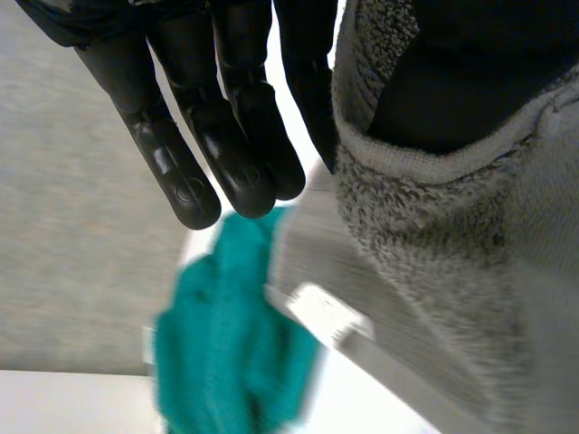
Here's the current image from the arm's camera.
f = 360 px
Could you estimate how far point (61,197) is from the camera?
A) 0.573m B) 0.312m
A)
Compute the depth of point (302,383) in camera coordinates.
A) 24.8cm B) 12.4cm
A)
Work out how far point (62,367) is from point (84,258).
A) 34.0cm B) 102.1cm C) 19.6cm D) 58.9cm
C)
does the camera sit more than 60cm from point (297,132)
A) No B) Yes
A)
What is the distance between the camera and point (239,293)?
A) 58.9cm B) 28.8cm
B)
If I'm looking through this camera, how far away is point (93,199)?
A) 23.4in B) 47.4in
A)
